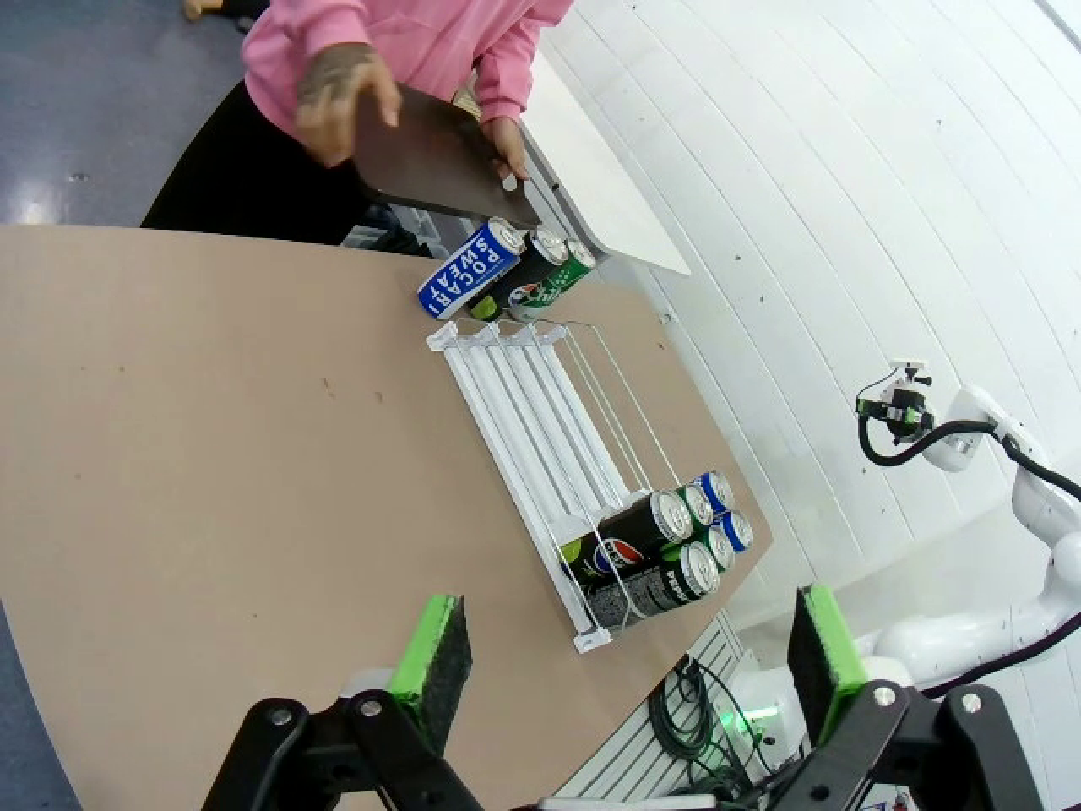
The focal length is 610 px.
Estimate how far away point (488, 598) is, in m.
0.550
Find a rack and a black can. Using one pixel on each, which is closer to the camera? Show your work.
Rack: at (558, 465), depth ≈ 72.2 cm
Black can: at (678, 582), depth ≈ 54.8 cm
Comparison: 54.8 < 72.2
Answer: black can
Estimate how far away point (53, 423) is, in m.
0.326
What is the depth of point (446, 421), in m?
0.628
